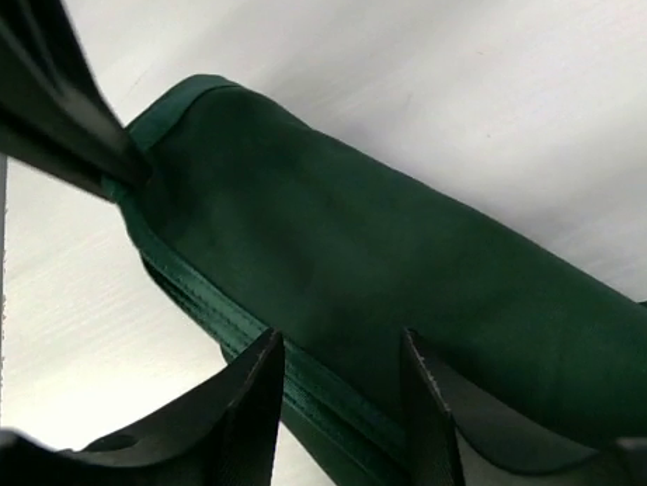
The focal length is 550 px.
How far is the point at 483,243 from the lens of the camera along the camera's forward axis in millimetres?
156

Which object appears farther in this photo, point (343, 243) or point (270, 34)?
point (270, 34)

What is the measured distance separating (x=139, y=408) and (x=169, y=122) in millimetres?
108

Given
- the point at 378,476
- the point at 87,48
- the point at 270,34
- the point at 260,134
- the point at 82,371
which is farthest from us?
the point at 87,48

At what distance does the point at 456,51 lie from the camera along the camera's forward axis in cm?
20.4

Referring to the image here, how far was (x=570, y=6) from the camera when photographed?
0.188m

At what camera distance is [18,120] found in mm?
138

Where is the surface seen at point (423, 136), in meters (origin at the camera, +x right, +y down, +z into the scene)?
(0.036, -0.037, 0.197)

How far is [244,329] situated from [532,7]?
0.490 feet

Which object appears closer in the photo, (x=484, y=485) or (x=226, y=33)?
(x=484, y=485)

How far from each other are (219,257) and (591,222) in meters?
0.113

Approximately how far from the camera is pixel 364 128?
0.690ft

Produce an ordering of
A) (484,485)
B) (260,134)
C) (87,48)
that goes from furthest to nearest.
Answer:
(87,48), (260,134), (484,485)

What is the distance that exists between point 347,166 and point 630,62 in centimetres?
9.5

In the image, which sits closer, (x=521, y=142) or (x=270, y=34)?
(x=521, y=142)

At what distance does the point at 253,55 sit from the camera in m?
0.256

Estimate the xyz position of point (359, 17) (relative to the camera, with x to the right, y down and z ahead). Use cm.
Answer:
(1.5, -9.3, 23.4)

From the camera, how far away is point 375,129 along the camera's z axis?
208 millimetres

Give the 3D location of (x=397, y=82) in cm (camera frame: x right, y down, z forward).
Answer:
(2.8, -6.1, 21.1)

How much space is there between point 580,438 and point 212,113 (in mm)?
152

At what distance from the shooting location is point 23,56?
0.416 ft

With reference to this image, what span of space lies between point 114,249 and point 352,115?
0.123 metres

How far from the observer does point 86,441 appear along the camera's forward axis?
217 millimetres
